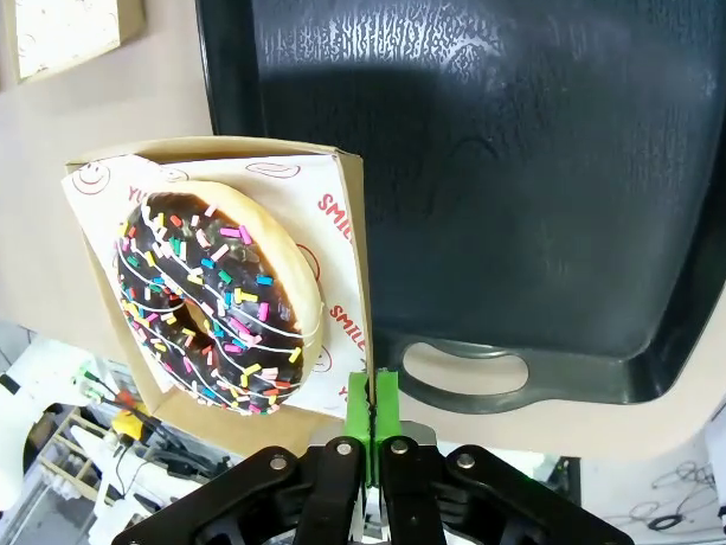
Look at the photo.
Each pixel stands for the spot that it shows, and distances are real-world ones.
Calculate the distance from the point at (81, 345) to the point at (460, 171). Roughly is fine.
Around 492 millimeters.
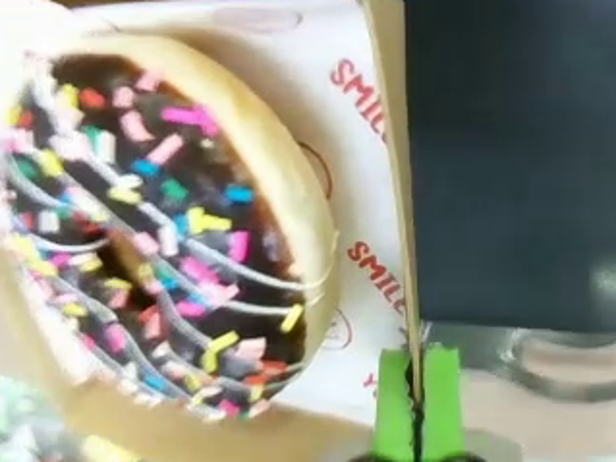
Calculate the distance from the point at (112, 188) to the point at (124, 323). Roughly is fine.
Around 34 millimeters.
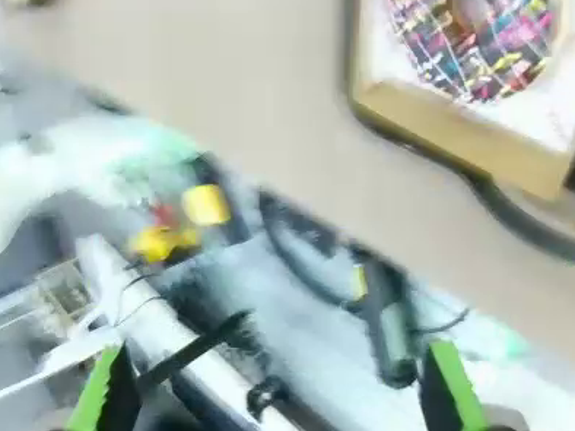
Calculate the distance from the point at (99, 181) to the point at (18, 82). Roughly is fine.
Around 3081 millimeters.
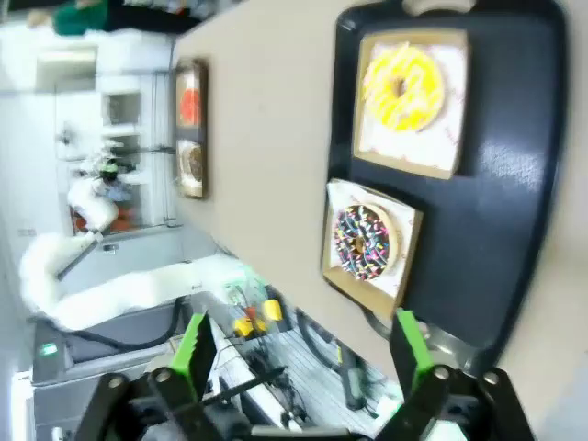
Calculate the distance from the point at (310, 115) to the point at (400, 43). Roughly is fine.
Around 196 millimeters.
